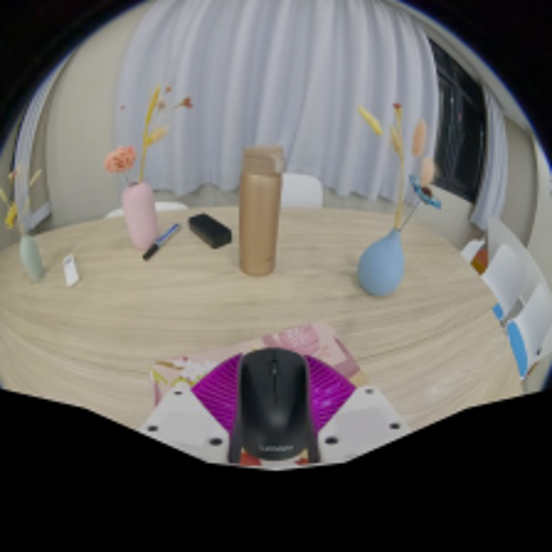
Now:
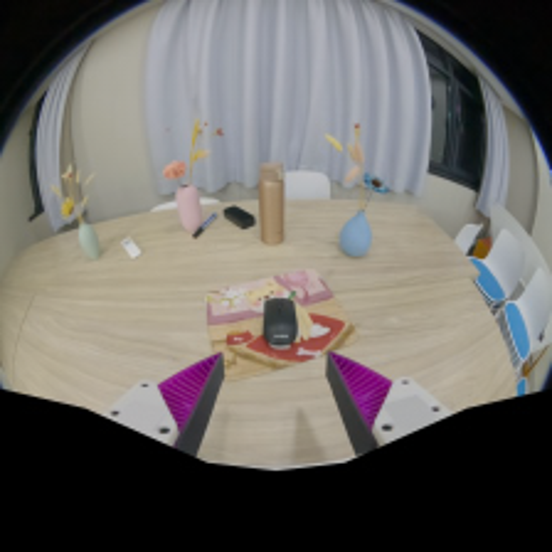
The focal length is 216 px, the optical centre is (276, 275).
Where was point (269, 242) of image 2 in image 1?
[253, 272]
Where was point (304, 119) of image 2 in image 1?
[298, 112]
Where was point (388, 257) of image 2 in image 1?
[415, 292]
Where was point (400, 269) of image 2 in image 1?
[431, 310]
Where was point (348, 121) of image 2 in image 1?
[349, 119]
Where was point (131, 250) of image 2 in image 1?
[70, 273]
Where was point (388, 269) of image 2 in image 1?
[419, 312]
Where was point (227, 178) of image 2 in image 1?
[201, 179]
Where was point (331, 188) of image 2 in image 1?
[323, 196]
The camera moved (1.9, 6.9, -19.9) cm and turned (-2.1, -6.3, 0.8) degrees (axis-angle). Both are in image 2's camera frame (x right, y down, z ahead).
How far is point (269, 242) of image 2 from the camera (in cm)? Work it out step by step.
Same point in image 1: (253, 272)
Lens distortion: small
With the camera's turn undone = (253, 272) rotated by (2.1, 6.3, -0.8) degrees = (277, 264)
Shift in y = 264 - 242 = 22 px
Pixels from centre = 264 - 275 = -11 px
Depth = (focal length × move down - pixels from centre × move ahead) / shift = (216 × 6.9 - (-11) × (-19.9)) / 22 = (1490.4 - 218.9) / 22 = 1271.5 / 22 = 57.8 cm
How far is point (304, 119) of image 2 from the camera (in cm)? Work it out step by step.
Same point in image 1: (298, 112)
Lens distortion: too large to triangulate
Depth ≈ 91.3 cm
